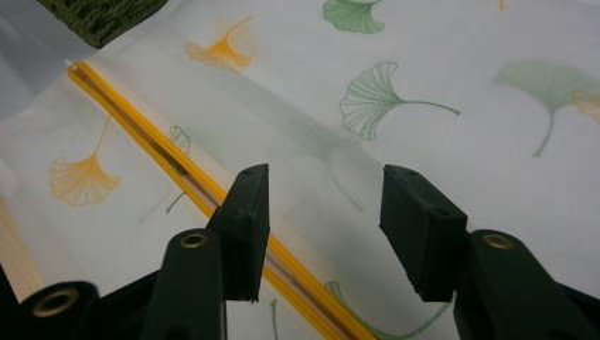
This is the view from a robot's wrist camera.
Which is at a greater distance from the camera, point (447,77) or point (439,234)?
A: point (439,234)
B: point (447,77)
B
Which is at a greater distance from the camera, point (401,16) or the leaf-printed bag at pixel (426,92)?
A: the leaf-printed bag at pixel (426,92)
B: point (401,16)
B
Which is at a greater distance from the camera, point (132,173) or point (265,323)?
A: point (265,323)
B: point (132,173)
B
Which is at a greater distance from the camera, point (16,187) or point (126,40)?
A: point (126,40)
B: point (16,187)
A
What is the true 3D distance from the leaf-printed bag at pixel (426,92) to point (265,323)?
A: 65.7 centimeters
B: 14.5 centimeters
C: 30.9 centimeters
B
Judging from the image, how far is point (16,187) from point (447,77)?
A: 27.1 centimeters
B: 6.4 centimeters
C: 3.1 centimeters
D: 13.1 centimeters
A
